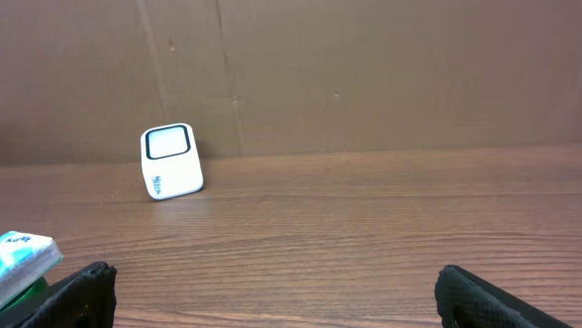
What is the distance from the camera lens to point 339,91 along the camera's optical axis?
58.0 centimetres

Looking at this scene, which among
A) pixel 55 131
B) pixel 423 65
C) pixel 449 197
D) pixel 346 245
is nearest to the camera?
pixel 346 245

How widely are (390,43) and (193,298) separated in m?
0.478

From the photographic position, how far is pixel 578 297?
11.55 inches

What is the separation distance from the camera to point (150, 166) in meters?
0.501

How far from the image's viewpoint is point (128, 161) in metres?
0.694

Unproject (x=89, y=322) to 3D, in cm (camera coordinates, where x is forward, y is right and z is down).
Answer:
(8.0, -5.1, 4.0)

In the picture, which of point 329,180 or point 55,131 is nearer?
point 329,180

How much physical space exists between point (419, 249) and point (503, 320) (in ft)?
1.050

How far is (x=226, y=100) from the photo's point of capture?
61.2cm

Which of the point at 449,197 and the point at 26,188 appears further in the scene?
the point at 26,188

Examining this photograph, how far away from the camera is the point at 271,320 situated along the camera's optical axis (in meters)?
0.299

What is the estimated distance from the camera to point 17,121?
0.687 m

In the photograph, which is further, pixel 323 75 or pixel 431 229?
pixel 323 75

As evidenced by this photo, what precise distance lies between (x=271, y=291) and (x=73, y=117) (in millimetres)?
602

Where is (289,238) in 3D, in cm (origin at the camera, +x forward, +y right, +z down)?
(40.7, -0.2, 9.4)

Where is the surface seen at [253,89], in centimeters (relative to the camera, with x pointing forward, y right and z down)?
(59.6, -6.9, -13.8)

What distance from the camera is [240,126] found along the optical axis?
631mm

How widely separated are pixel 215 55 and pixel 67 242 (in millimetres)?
378

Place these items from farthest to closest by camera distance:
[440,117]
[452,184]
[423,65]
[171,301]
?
1. [440,117]
2. [423,65]
3. [452,184]
4. [171,301]

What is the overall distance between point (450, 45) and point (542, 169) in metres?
0.242

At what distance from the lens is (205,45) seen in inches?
22.41

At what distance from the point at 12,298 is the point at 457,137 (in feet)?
2.114
